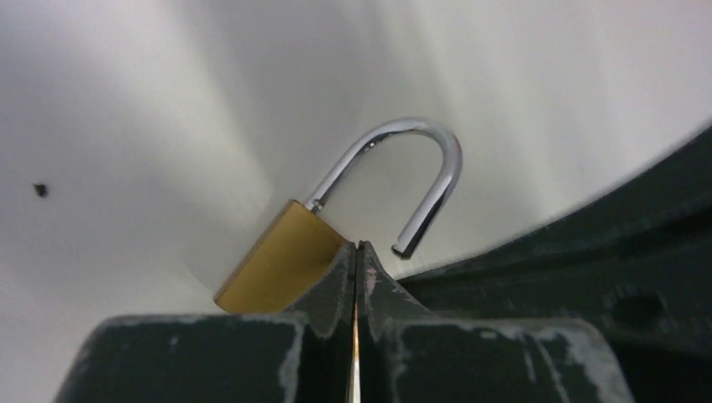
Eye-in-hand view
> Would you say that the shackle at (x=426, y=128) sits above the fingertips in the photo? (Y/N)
Y
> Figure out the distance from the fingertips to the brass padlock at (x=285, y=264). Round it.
3cm
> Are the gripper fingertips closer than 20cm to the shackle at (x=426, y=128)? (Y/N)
Y
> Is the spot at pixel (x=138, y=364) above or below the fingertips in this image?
below
